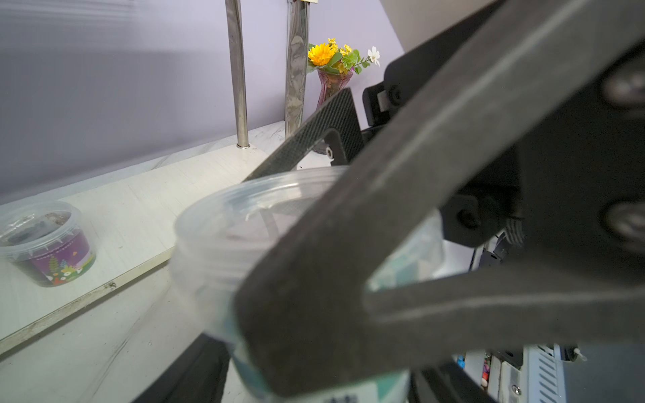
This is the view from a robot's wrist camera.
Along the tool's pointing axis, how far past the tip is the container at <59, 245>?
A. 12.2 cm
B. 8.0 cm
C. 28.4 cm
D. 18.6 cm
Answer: A
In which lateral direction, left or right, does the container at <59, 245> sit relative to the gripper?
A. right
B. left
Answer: B
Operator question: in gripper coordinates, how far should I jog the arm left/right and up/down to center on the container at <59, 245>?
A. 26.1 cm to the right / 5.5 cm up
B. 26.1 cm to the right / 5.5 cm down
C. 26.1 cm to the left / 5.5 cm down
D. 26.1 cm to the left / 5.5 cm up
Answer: C
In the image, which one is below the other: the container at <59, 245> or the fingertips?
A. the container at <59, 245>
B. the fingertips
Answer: B
